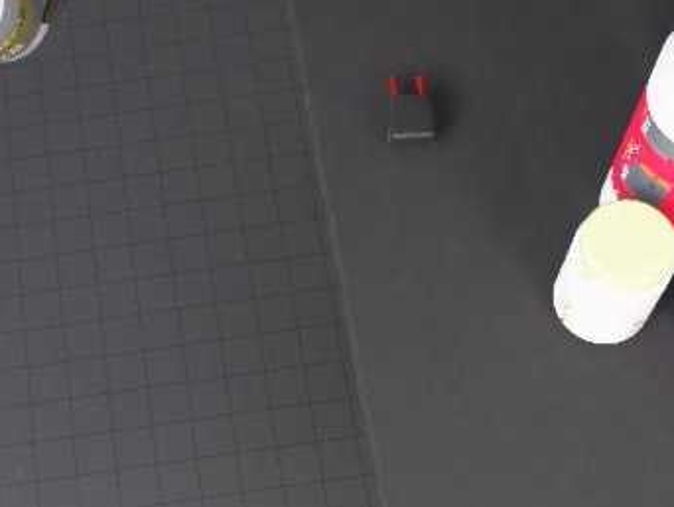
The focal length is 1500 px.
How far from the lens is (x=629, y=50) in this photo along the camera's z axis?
3.590ft

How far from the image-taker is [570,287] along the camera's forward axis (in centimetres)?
96.1

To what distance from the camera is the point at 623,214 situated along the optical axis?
3.049ft

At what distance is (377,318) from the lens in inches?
39.60

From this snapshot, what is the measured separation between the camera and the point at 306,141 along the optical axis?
1.763m

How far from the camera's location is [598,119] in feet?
3.513
